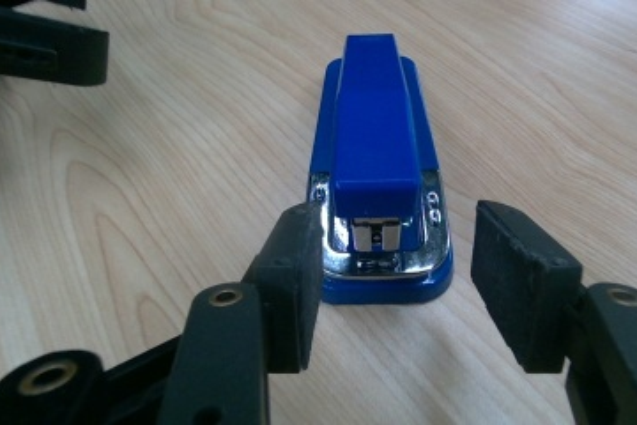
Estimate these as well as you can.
Grasp planning: width of the stapler near (374,183)? Answer: 2.1 in
From this vantage point, how far off is the stapler near (374,183)? Answer: 3.9 in
